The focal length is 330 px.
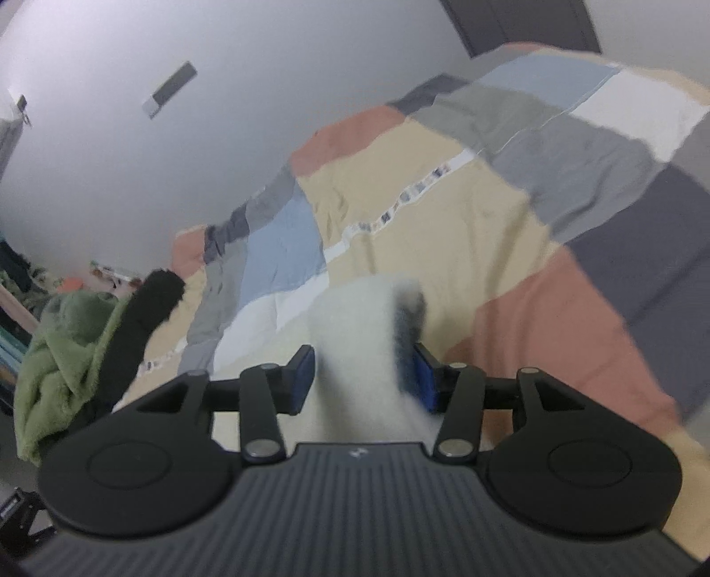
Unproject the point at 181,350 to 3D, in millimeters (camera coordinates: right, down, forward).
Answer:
(-304, 125, 492)

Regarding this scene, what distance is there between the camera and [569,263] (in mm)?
222

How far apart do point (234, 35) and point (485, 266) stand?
65.46 inches

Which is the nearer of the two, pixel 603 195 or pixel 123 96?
pixel 603 195

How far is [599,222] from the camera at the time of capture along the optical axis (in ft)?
0.738

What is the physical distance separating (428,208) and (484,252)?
10.7cm

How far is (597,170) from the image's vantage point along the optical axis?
25.5 centimetres

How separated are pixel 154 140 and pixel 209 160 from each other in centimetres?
35.5

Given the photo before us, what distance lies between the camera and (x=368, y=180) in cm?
48.1

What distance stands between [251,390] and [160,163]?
1888mm

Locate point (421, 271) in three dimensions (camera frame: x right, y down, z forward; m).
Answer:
(0.055, -0.004, 0.308)

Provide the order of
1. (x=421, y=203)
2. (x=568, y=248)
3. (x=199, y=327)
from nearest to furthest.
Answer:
(x=568, y=248) → (x=421, y=203) → (x=199, y=327)

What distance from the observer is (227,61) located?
4.216ft

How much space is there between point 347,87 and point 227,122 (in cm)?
63.2

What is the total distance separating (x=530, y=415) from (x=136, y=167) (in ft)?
6.634

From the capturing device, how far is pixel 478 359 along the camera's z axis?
21.3cm

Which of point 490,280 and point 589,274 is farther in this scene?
point 490,280

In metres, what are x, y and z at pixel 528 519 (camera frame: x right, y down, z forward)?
(0.026, 0.038, 0.036)

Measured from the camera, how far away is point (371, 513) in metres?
0.042

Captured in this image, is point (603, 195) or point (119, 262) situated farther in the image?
point (119, 262)

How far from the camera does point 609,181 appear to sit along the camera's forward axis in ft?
0.783

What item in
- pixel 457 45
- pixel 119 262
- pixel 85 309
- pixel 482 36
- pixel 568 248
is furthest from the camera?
pixel 119 262

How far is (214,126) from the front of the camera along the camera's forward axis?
1461 millimetres
